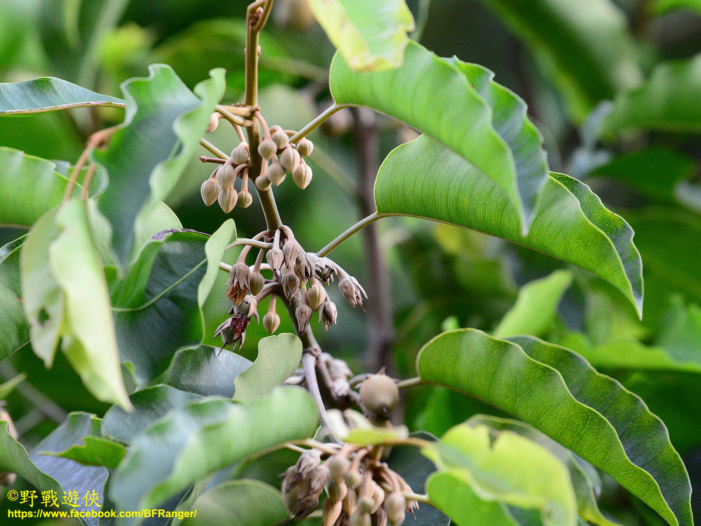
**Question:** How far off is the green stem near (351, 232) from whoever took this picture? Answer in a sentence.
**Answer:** The image puts the green stem near (351, 232) at a depth of 11.5 inches.

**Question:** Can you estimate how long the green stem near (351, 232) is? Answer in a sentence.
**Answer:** In the real world, the longest dimension of the green stem near (351, 232) is about 1.0 inches.

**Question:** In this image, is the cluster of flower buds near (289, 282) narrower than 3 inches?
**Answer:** yes

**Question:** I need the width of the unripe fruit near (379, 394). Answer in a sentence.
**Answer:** For the unripe fruit near (379, 394), the width is 0.5 inches.

